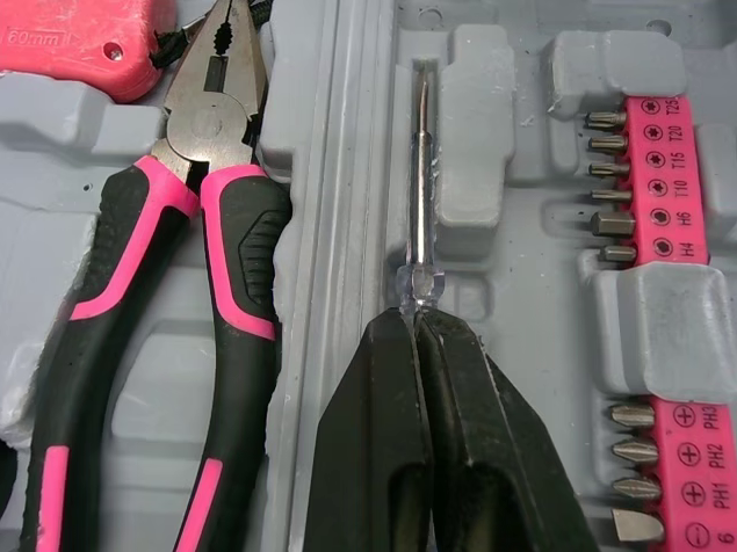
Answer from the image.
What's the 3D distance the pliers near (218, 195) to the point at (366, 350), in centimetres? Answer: 5.6 centimetres
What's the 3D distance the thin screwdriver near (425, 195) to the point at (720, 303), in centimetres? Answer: 7.2 centimetres
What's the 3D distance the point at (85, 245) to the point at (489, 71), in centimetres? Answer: 11.2 centimetres
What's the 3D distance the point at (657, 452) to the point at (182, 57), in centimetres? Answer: 15.4 centimetres
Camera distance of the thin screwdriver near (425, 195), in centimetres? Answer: 11.2 centimetres
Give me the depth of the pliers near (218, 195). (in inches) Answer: 4.3 inches
